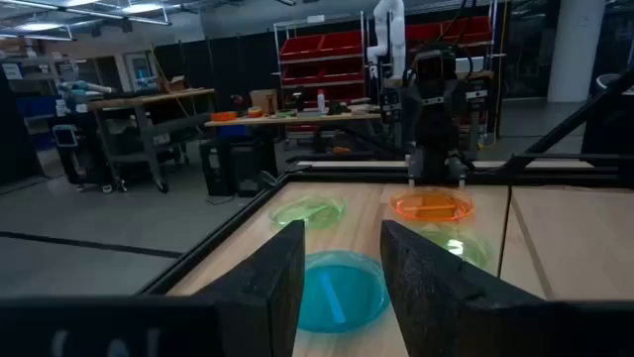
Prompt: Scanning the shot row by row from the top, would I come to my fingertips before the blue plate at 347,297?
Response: Yes.

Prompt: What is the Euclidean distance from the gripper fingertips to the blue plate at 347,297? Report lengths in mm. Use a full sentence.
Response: Distance from the claw tips to the blue plate at 347,297 is estimated at 317 mm.

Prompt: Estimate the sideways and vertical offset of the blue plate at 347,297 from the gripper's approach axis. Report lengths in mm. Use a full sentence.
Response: The gripper should go 24 mm to the right and 217 mm down.

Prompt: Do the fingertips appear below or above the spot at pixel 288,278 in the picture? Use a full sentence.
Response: In the picture, the fingertips are above the spot at pixel 288,278.

